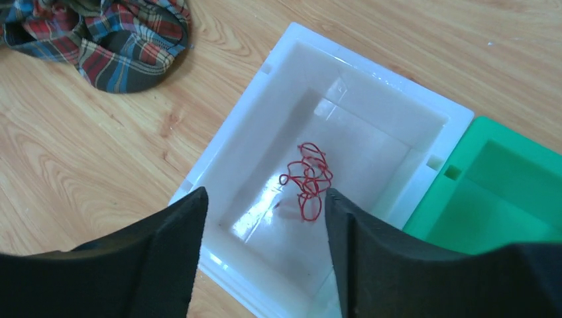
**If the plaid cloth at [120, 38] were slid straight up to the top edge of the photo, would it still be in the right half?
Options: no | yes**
no

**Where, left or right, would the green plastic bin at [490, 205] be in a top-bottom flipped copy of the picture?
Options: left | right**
right

